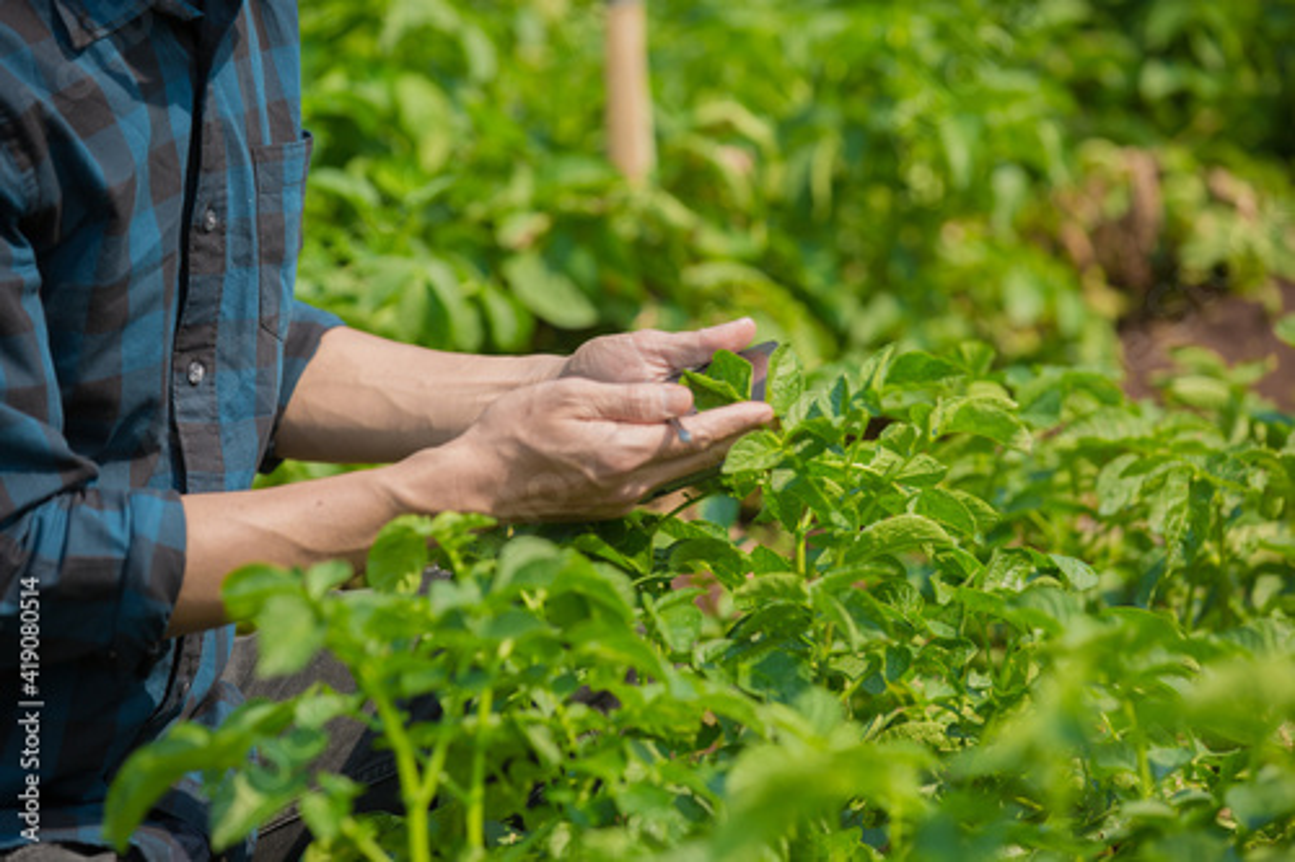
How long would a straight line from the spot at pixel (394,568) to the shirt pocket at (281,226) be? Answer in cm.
33.5

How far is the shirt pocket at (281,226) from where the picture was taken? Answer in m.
1.357

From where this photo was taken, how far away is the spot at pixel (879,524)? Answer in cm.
120.4

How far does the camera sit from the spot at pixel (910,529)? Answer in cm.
119.9

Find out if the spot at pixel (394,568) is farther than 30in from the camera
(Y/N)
Y.

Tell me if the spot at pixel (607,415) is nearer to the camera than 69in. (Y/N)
Y.

